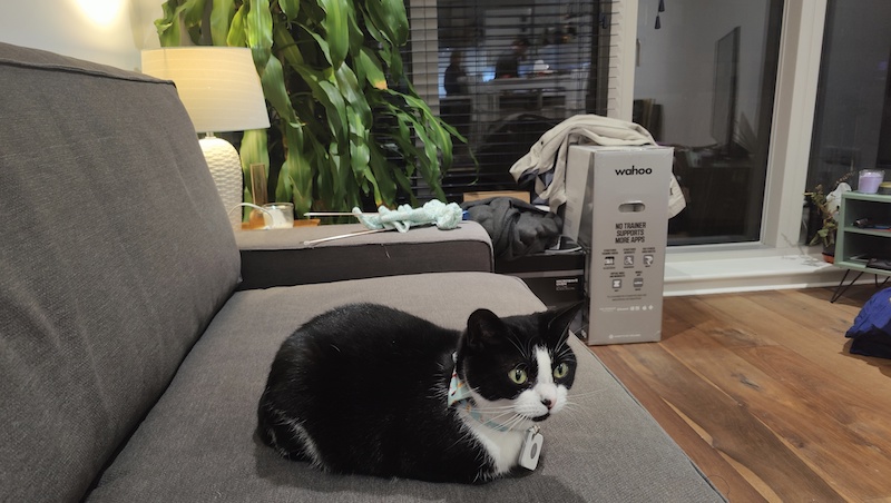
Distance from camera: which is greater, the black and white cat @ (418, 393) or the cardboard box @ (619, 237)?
the cardboard box
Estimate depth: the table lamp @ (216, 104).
roughly 5.8 feet
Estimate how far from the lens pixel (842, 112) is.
roughly 9.4 feet
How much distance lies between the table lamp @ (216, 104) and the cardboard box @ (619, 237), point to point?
roughly 4.1 feet
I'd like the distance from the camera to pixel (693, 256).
roughly 9.7 feet
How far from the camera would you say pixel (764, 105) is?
roughly 9.5 feet
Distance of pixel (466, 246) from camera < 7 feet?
yes
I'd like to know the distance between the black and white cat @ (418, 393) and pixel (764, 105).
roughly 8.4 feet
